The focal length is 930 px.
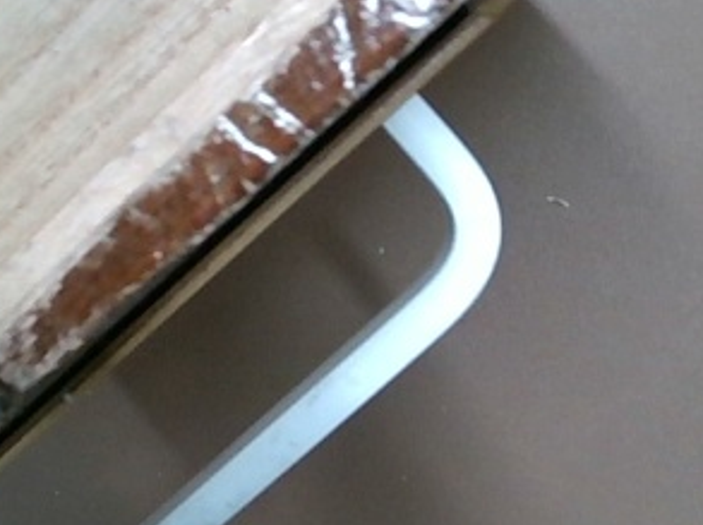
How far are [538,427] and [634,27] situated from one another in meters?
0.124

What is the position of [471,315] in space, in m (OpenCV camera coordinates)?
(0.036, 0.016, 0.291)

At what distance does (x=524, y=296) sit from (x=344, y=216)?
0.060m

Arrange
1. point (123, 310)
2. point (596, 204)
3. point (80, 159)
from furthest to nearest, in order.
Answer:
point (596, 204), point (80, 159), point (123, 310)

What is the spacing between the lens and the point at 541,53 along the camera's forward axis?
284 mm

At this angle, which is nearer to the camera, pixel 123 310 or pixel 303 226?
pixel 123 310

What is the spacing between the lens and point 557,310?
0.949ft

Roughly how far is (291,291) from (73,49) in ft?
0.434

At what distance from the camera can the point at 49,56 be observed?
0.175 meters

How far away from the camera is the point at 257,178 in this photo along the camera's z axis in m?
0.104

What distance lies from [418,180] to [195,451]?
111 mm

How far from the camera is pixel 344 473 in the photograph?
295 millimetres

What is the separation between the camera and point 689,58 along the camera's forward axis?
0.283 metres

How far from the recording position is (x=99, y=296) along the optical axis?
0.106 meters

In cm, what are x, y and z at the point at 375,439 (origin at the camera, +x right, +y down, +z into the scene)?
(0.7, 5.6, 29.4)

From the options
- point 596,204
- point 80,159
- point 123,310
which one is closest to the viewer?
point 123,310

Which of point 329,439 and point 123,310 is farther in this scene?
point 329,439

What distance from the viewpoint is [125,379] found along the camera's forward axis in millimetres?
295

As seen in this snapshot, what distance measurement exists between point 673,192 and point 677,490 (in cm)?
9.1

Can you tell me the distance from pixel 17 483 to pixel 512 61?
8.17 inches

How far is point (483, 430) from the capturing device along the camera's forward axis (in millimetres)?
292

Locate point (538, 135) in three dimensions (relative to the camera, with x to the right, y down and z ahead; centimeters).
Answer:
(5.6, -3.8, 28.6)

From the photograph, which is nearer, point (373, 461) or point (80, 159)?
point (80, 159)
